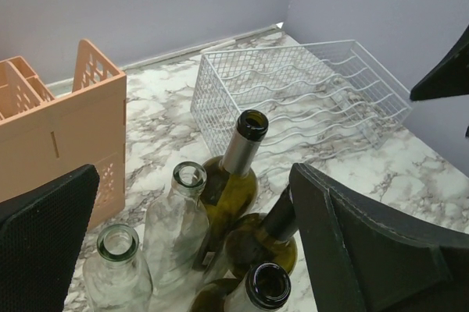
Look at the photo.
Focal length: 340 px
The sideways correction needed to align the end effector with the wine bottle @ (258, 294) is 37 millimetres to the right.
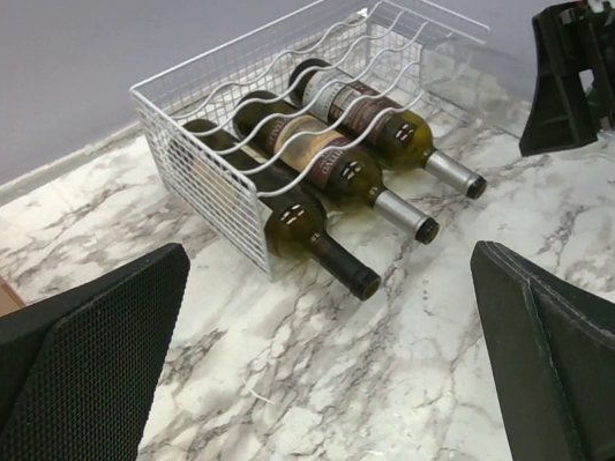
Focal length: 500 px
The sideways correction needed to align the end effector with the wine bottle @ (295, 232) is 47 millimetres to the left.
